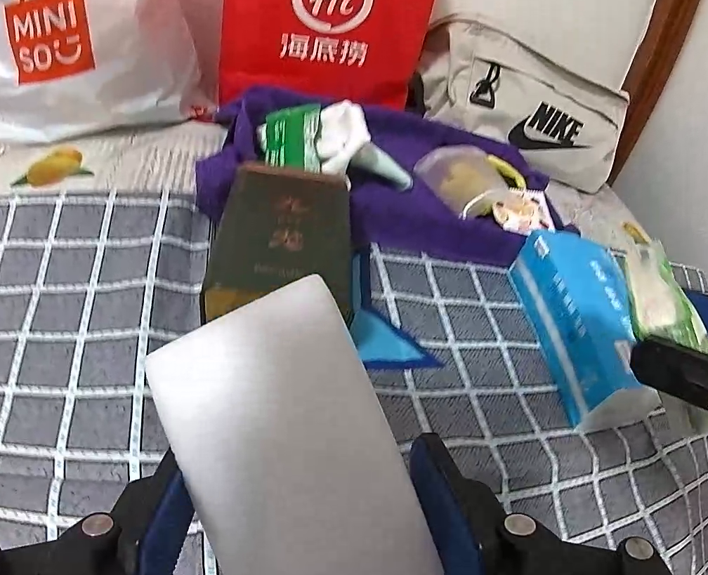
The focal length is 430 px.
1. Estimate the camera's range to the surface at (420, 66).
50.4 centimetres
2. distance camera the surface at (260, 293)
20.9 centimetres
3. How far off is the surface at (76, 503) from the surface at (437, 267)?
30.4 centimetres
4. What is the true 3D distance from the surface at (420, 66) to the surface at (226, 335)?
51.8 centimetres
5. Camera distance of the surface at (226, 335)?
9.7 centimetres
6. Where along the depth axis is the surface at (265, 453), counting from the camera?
9.0 centimetres
